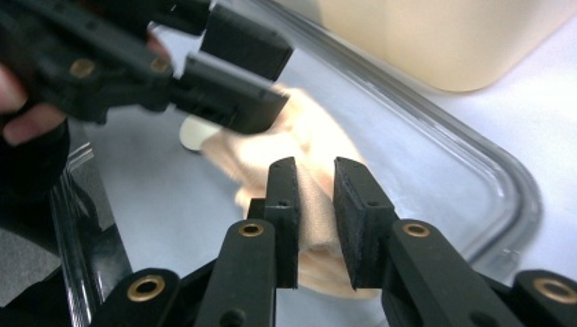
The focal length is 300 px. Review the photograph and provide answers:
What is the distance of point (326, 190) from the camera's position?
3.76 inches

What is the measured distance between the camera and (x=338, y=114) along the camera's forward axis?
0.564 feet

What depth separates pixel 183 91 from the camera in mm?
105

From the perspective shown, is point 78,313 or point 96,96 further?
point 78,313

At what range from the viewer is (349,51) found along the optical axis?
192mm

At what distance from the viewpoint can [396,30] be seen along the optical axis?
156 mm

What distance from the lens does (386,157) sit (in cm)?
15.0

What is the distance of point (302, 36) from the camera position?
0.709 ft

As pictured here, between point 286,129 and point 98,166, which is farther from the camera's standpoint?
point 98,166

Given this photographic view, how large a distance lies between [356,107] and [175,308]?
146 mm

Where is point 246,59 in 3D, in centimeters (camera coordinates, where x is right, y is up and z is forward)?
(-2.1, 5.1, 14.7)

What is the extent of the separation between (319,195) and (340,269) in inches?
0.96

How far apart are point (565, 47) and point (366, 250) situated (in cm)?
18.4

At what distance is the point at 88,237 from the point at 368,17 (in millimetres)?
198

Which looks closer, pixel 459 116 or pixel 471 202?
pixel 471 202

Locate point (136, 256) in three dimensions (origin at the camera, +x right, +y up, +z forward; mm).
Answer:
(-77, -47, 152)

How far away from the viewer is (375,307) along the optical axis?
0.365 ft

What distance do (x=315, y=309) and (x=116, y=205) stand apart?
5.00 inches

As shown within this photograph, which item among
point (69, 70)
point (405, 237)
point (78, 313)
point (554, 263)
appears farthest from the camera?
point (78, 313)

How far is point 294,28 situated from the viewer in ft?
0.73

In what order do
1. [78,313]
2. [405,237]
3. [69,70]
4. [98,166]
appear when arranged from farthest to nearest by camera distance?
[98,166] → [78,313] → [69,70] → [405,237]

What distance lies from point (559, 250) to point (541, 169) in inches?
1.43

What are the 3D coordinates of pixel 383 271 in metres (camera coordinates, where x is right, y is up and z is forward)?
(0.022, -0.025, 0.069)
